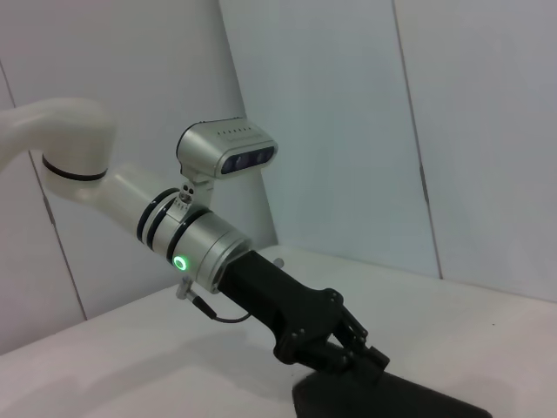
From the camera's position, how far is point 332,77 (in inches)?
28.64

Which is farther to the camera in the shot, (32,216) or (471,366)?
(32,216)

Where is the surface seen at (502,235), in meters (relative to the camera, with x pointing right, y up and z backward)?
(0.243, -0.028, -0.592)

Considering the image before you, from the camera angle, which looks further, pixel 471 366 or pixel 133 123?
pixel 133 123

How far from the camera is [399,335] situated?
1.895ft

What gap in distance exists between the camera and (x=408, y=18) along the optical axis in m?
0.597

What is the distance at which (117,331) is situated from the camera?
0.759 meters

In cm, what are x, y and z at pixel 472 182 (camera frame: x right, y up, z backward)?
(21.3, 3.2, -60.1)

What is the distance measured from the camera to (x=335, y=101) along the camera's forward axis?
29.13 inches

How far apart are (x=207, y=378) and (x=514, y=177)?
1.293ft

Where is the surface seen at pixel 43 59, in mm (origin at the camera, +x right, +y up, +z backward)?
(-353, 221, -782)

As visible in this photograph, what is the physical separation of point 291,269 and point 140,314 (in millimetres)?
241

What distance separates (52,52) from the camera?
78.8 centimetres

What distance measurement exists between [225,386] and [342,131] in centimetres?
38.1

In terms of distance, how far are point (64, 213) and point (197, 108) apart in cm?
28.2

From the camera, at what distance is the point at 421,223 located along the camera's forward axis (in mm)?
682

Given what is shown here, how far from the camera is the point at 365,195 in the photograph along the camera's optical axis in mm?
753

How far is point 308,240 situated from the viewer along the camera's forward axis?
0.904 m

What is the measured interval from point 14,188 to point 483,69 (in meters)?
0.646

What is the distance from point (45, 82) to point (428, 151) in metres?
0.561

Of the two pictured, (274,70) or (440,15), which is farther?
(274,70)
